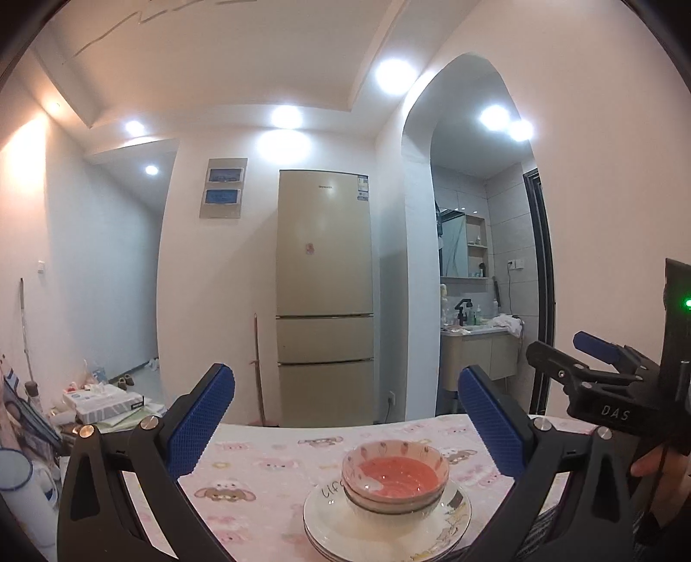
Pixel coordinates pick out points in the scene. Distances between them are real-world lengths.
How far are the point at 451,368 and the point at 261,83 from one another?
244.8cm

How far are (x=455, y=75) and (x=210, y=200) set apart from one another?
184.3 centimetres

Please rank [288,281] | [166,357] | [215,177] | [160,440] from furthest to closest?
[215,177]
[166,357]
[288,281]
[160,440]

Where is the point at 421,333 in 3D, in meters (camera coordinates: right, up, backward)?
(0.481, -0.274, -1.583)

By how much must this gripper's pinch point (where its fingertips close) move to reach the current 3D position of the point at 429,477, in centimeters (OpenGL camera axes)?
(10.2, -19.0, -11.5)

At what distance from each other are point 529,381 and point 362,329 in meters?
1.639

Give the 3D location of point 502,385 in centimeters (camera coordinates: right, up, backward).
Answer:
(149.8, -91.7, -206.9)

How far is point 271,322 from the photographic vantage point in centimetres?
156.5

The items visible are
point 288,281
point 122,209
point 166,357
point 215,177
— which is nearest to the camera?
point 288,281

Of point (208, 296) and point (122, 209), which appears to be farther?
point (122, 209)

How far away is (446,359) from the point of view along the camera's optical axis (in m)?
1.688

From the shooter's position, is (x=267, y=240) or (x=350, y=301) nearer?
(x=350, y=301)

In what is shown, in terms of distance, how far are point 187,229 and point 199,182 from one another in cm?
38.9

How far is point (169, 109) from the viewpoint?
1369mm

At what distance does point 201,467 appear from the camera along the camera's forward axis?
13.51 inches

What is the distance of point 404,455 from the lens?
292 millimetres

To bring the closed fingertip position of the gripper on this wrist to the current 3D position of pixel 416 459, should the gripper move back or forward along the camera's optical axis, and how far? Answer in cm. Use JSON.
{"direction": "forward", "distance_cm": 15.0}

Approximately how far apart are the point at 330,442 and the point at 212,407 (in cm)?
50.5

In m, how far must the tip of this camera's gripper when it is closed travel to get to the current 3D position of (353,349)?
1.298

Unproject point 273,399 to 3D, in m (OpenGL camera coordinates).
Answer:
(-0.446, -0.697, -1.528)

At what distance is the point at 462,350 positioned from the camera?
5.343 feet

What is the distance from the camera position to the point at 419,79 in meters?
1.258

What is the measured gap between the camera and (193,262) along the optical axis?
5.469ft

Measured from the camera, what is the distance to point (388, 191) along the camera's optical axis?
1849mm

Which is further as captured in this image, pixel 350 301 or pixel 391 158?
pixel 391 158

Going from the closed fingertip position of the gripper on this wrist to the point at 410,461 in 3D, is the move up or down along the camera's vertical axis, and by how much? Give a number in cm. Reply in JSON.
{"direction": "down", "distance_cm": 18.9}

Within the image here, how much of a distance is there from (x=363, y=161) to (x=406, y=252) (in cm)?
96.5
